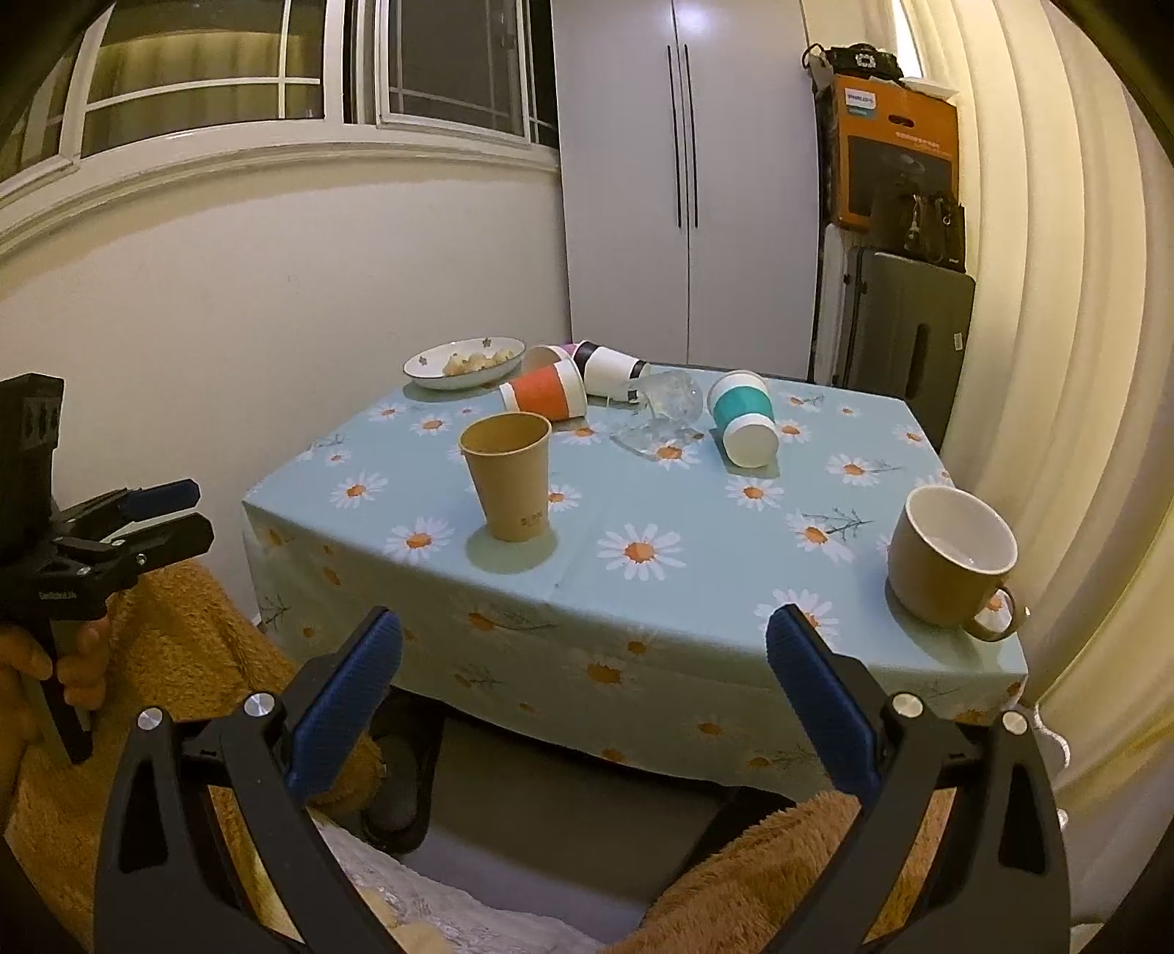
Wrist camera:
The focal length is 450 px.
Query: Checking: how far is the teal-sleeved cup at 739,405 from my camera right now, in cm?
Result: Approximately 43.0 cm.
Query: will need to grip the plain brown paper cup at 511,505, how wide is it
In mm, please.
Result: I'd estimate 58 mm.
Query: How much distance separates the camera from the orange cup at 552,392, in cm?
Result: The orange cup at 552,392 sits about 51.0 cm away.
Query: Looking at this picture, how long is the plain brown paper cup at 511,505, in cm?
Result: 10.5 cm.
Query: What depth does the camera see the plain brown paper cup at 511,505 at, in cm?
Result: Depth: 34.2 cm.
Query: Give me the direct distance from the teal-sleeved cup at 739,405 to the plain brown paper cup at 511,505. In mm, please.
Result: approx 249 mm
